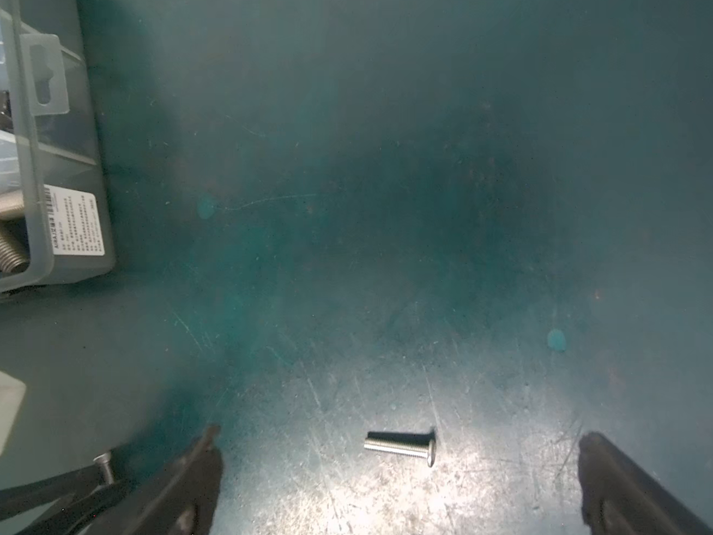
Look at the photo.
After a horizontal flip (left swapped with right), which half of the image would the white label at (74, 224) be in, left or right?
right
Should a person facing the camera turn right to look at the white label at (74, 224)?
yes
